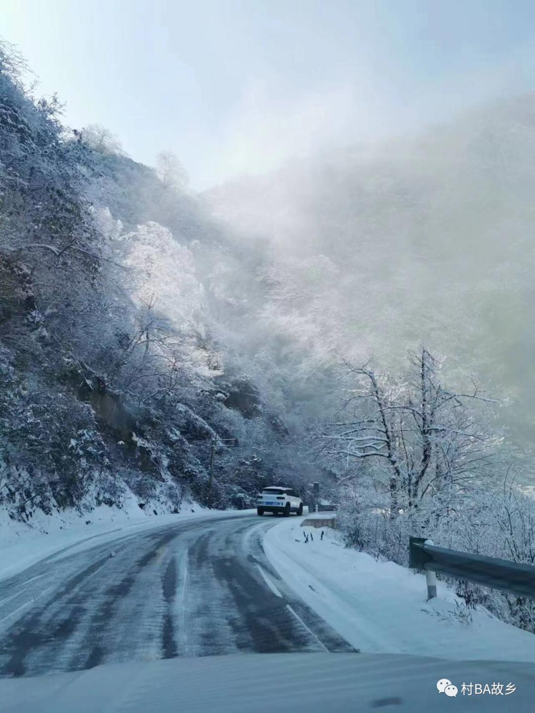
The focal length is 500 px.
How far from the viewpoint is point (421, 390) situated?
1559cm

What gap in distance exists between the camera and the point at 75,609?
6.27 meters

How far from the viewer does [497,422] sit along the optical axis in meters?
50.9

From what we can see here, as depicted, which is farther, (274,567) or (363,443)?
(363,443)

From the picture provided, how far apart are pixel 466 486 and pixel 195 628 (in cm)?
1122

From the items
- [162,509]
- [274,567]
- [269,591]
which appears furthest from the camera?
[162,509]

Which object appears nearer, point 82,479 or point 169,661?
point 169,661

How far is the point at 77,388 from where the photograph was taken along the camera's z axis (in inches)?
888

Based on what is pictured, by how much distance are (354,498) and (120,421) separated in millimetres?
15162

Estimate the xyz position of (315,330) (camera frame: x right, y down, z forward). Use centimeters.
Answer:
(629, -342, 6550)

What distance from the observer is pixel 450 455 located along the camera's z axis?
14609 mm

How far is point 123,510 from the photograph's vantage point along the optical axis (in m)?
21.2

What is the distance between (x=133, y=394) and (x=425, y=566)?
2430 centimetres

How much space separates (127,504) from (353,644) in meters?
18.9

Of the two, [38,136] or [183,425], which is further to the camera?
[183,425]

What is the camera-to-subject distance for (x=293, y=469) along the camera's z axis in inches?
1656

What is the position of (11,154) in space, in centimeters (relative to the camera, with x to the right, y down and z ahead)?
(-840, -662, 1650)

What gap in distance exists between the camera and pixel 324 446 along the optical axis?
50.9ft

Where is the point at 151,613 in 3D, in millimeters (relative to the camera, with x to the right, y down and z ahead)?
(-1399, 3110, 6082)

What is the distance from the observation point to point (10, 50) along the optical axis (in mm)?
16641

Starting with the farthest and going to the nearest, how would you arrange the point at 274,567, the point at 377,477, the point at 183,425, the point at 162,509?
1. the point at 183,425
2. the point at 162,509
3. the point at 377,477
4. the point at 274,567

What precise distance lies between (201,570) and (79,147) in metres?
15.7

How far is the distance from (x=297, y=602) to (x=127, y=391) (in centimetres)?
2273
